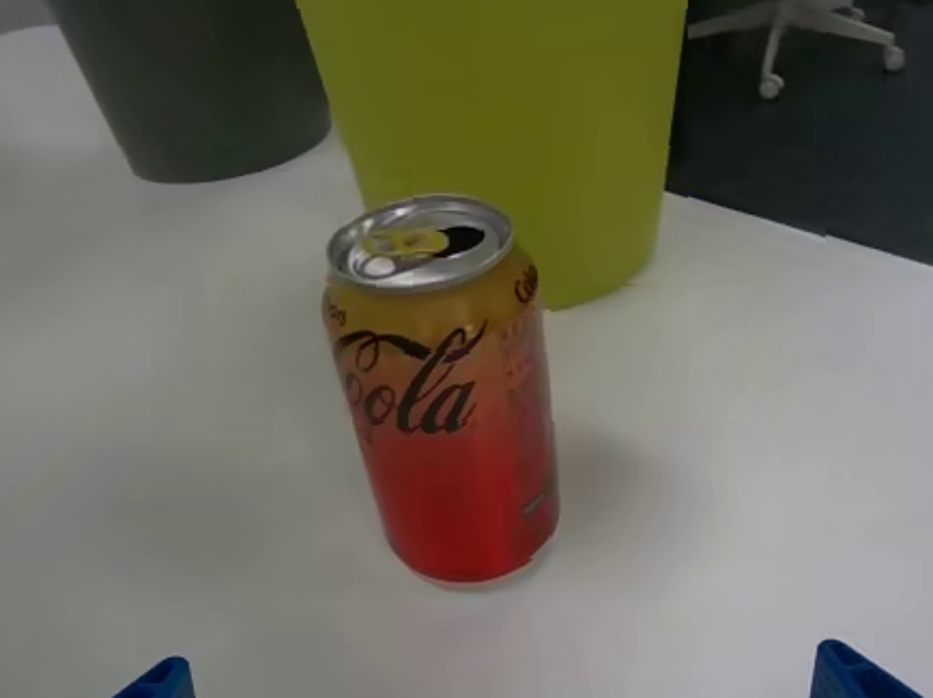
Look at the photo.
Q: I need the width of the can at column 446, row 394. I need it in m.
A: roughly 0.063 m
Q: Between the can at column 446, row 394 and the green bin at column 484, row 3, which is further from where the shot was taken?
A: I think the green bin.
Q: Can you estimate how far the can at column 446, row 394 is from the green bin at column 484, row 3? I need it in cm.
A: That's roughly 17.9 cm.
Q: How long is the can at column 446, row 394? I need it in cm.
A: I'd guess 13.2 cm.
